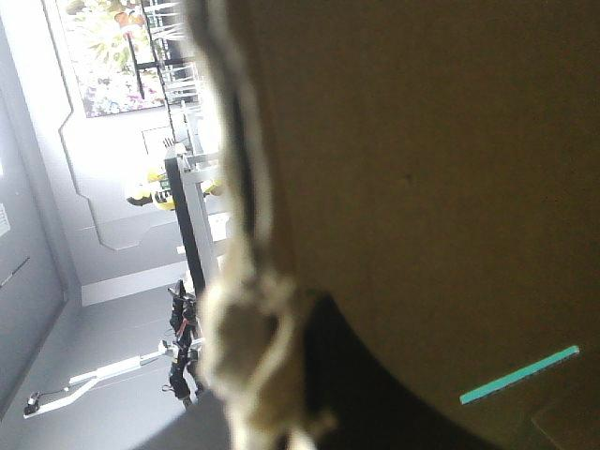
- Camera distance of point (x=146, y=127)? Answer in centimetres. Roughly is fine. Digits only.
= 458
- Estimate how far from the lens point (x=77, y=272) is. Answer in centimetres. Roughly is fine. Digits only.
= 475
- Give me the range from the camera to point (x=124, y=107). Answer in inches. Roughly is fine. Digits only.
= 176
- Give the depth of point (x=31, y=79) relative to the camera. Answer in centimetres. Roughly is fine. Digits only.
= 431
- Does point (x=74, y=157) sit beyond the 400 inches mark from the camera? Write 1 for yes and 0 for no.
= 0
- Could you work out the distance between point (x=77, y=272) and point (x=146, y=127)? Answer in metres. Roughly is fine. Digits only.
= 1.64
